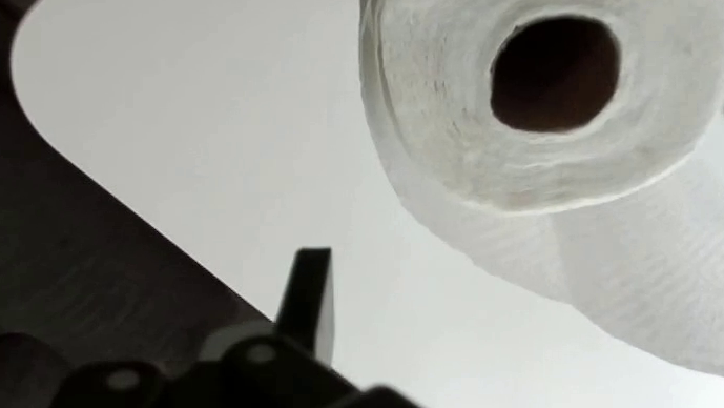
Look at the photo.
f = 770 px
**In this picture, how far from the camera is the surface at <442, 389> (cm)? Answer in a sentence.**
Its depth is about 76.5 cm.

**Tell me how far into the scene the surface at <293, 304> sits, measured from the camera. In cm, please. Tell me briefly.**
13.3 cm, roughly.

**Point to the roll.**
<447, 36>

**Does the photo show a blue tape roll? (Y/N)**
N

